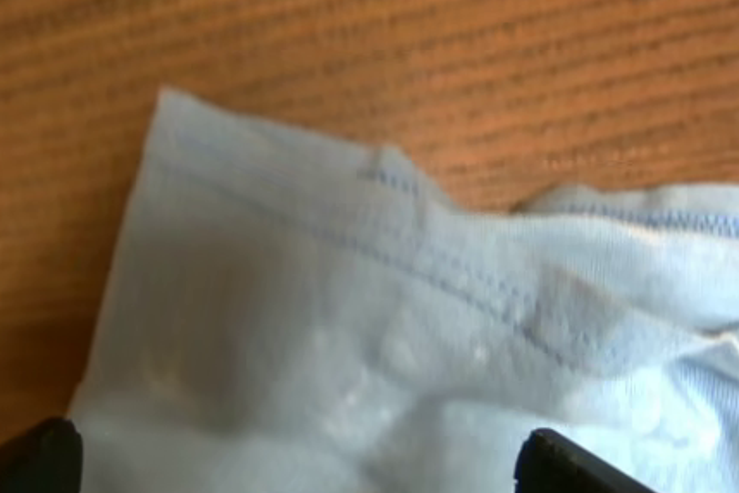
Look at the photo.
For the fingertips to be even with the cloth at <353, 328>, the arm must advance 0.03 meters.
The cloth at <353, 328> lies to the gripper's right.
